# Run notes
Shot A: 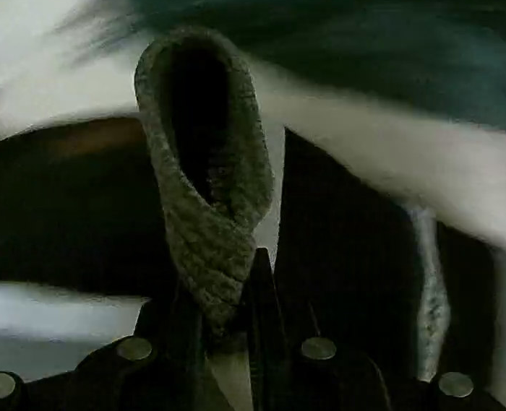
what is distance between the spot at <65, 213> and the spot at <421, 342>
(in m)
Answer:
0.21 metres
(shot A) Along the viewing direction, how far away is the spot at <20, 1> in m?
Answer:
0.28 metres
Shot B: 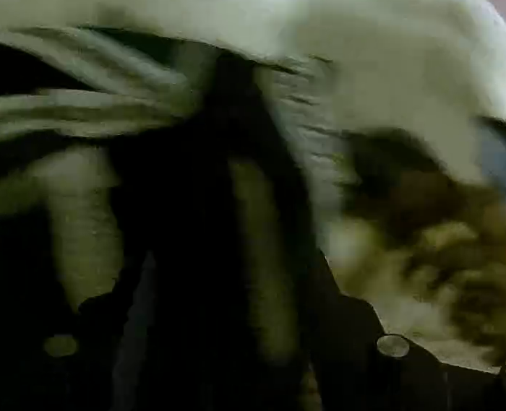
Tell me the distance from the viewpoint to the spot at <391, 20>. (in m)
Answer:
0.19 metres
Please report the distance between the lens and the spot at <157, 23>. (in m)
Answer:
0.21 metres
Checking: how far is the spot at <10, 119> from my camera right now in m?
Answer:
0.20 metres
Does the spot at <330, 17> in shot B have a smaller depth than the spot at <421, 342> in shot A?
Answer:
yes
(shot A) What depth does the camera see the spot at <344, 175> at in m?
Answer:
0.26 metres
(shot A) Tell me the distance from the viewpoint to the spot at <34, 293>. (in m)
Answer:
0.21 metres
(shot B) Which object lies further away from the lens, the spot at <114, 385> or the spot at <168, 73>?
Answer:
the spot at <168, 73>
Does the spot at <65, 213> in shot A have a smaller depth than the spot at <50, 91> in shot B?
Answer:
no
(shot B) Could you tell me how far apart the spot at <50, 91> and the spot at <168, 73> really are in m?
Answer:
0.06 metres
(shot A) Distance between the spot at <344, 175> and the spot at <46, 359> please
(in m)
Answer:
0.19 metres
